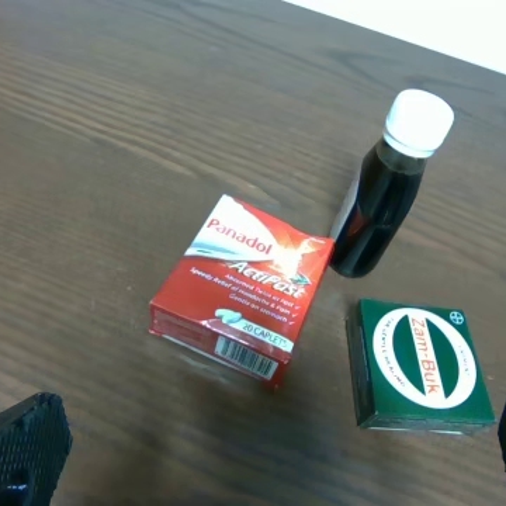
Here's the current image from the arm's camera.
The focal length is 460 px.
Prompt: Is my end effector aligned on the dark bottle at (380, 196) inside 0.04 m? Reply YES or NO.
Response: NO

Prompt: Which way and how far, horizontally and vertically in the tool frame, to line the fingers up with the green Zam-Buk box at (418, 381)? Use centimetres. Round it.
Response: 7 cm to the right; 8 cm down

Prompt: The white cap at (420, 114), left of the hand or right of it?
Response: right

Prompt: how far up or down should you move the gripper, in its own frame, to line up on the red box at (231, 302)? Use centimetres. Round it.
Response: 5 cm down

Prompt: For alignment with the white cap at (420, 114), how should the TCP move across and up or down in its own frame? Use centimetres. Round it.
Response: 7 cm to the right; 4 cm up

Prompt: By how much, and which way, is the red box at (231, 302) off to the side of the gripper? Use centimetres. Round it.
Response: 2 cm to the left

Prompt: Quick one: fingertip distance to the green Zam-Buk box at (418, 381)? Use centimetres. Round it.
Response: 15 cm

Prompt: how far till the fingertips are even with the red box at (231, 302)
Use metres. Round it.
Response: 0.12 m

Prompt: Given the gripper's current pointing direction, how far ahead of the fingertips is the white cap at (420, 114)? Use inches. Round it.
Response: 6 in

